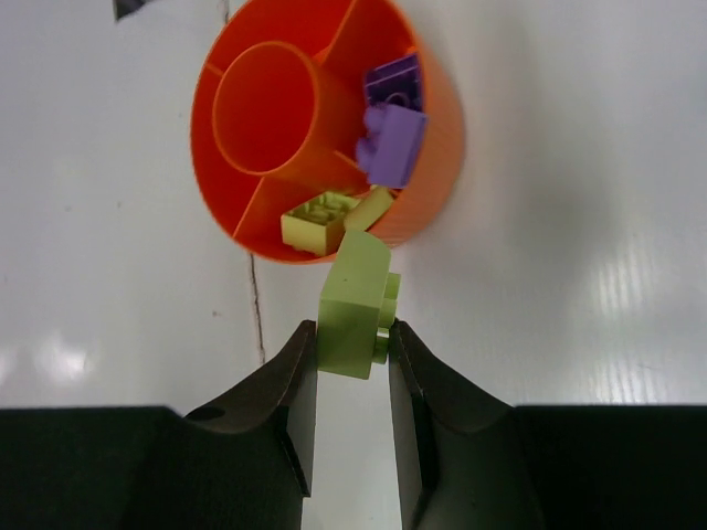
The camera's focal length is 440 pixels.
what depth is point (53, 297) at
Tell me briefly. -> From the viewpoint of this photo, point (53, 297) is 47.7 cm away.
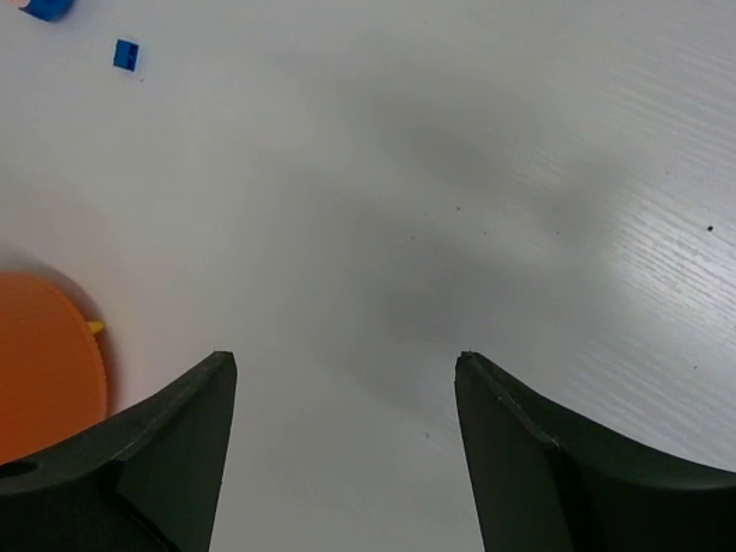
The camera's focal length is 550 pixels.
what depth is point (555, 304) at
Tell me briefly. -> From the viewpoint of this photo, point (555, 304) is 25.8 cm away.
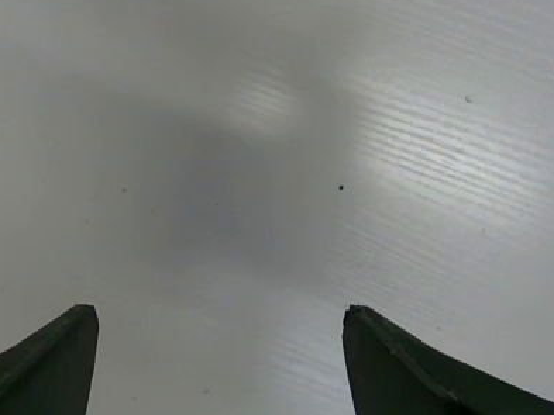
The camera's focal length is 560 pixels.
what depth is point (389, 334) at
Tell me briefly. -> From the viewpoint of this photo, point (389, 334) is 11.7 cm away.
